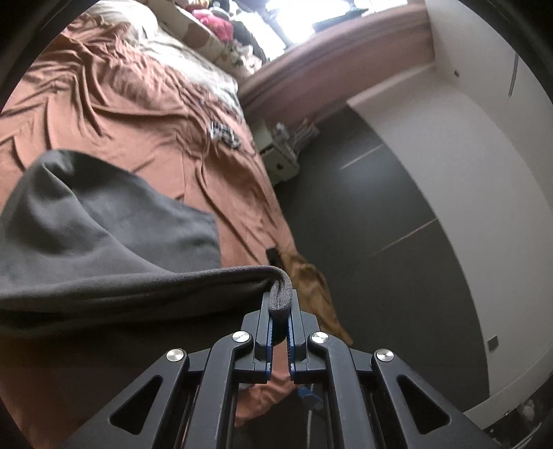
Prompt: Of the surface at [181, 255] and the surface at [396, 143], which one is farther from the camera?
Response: the surface at [396, 143]

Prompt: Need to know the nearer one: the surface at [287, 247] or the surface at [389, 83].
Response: the surface at [287, 247]

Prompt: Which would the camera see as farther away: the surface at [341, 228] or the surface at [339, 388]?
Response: the surface at [341, 228]

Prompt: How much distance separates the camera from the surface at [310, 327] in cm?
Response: 8.9 cm

